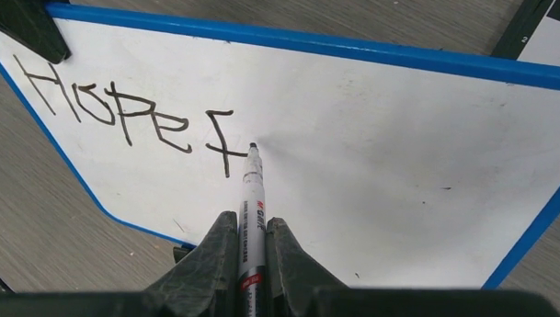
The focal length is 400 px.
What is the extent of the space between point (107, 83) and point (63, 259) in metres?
0.271

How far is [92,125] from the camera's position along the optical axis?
245 millimetres

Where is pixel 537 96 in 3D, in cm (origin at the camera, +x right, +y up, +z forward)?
(8.2, 2.0, 13.1)

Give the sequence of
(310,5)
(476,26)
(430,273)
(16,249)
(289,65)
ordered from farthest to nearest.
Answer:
(16,249) → (310,5) → (476,26) → (430,273) → (289,65)

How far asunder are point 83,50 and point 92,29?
0.063 feet

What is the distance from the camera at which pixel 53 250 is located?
15.74 inches

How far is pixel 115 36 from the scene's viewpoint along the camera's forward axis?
0.588 ft

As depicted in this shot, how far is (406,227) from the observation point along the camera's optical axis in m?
0.206

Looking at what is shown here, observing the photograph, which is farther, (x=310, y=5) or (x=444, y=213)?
(x=310, y=5)

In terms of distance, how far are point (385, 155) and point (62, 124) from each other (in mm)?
208

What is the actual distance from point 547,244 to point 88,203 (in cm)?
39.5

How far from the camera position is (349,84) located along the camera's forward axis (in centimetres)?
15.6

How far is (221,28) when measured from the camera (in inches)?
6.22

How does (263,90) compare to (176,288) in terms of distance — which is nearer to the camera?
(176,288)

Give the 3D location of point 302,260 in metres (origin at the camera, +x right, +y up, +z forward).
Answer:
(0.005, -0.025, 0.098)

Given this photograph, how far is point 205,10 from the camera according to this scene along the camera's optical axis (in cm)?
36.2

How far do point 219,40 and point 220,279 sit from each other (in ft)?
0.348

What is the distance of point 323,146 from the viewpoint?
0.185 m

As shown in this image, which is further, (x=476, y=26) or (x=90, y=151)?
(x=476, y=26)

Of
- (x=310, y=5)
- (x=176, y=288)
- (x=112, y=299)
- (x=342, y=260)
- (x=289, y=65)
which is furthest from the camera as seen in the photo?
(x=310, y=5)

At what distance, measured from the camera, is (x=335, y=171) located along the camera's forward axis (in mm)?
195

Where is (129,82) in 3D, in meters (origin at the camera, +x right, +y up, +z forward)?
(-0.077, 0.039, 0.201)

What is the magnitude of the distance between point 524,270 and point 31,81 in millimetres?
349
